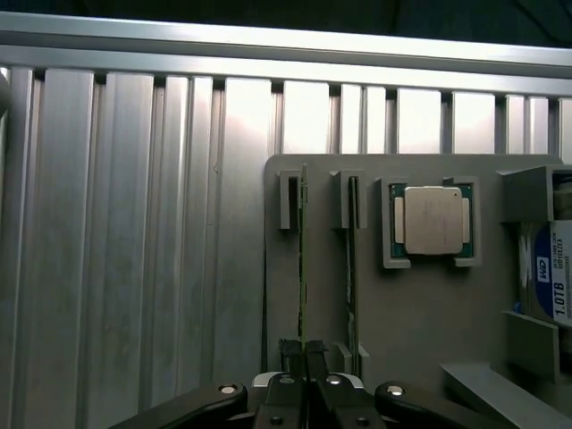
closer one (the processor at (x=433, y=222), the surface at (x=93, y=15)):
The processor at (x=433, y=222).
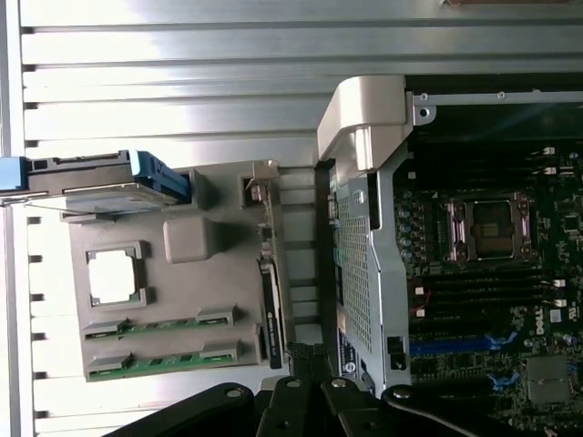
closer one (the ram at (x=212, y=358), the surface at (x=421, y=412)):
The surface at (x=421, y=412).
